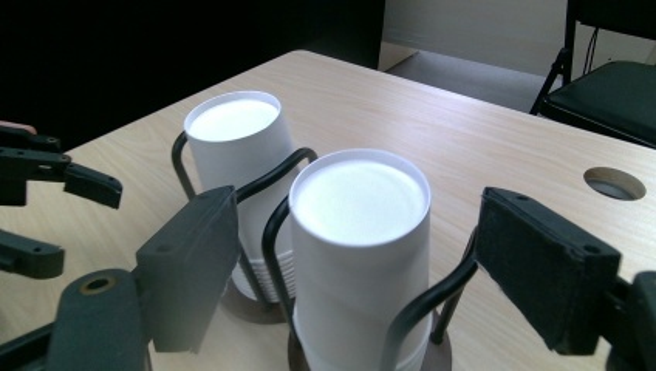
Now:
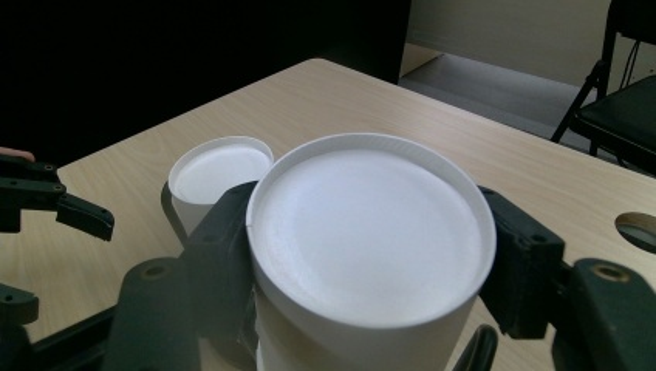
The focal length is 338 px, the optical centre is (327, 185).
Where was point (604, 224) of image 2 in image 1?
[575, 179]
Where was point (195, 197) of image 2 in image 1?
[212, 137]
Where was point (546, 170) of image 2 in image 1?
[522, 137]
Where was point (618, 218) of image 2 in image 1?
[586, 173]
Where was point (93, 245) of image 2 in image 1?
[93, 226]
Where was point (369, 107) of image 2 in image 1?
[353, 91]
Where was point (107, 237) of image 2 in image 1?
[115, 204]
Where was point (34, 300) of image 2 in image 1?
[61, 252]
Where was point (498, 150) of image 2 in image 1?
[477, 122]
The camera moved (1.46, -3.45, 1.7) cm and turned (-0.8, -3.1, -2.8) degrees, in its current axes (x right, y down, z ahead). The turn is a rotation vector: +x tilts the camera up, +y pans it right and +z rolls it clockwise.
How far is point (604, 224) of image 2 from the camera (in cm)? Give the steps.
Match in image 1: (575, 179)
Lens distortion: small
Corrected for the turn = (575, 179) rotated by (0.8, 3.1, 2.8) degrees = (604, 187)
Disparity in y = 187 - 224 = -37 px
Pixels from centre = 187 - 185 = 2 px
Depth = (focal length × move down - pixels from centre × move ahead) / disparity = (338 × (-3.45) - 2 × 1.7) / (-37) = (-1166.1 - 3.4) / (-37) = -1169.5 / (-37) = 31.6 cm
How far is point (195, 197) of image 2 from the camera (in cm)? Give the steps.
Match in image 1: (212, 137)
Lens distortion: small
Corrected for the turn = (212, 137) rotated by (0.8, 3.1, 2.8) degrees = (234, 128)
Disparity in y = 128 - 197 = -69 px
Pixels from centre = 128 - 185 = -57 px
Depth = (focal length × move down - pixels from centre × move ahead) / disparity = (338 × (-3.45) - (-57) × 1.7) / (-69) = (-1166.1 - (-96.9)) / (-69) = -1069.2 / (-69) = 15.5 cm
